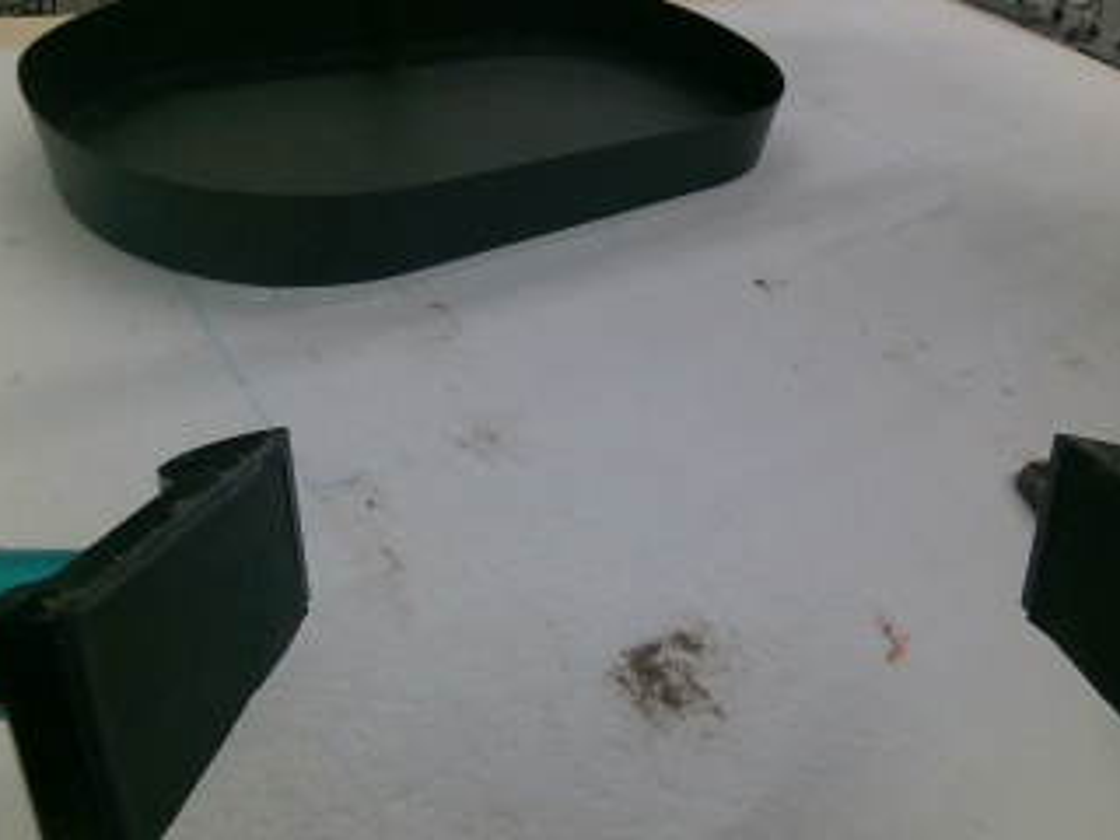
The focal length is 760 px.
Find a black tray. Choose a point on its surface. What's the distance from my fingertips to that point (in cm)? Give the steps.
Where the fingertips would meet: pixel (653, 470), depth ≈ 11.4 cm
Black tray: pixel (295, 141), depth ≈ 28.3 cm
Ahead = object depth - fingertip depth = 28.3 - 11.4 = 16.9 cm
Right of the fingertips ≈ -11.9 cm
Down from the fingertips ≈ -11.2 cm
Total distance = sqrt(ahead^2 + right^2 + down^2) = sqrt(16.9^2 + (-11.9)^2 + (-11.2)^2) = 23.5 cm
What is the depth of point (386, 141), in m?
0.29
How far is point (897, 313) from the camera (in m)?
0.28
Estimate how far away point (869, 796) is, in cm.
14.8
